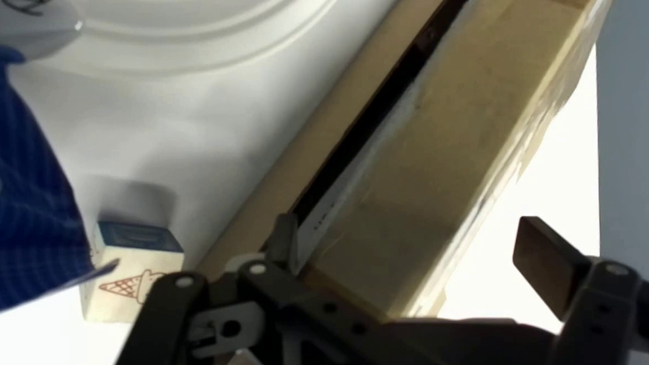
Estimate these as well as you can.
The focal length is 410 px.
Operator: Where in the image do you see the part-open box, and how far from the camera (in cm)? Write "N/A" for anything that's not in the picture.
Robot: (438, 132), 15.4 centimeters
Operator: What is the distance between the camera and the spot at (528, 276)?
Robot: 14.8 centimeters.
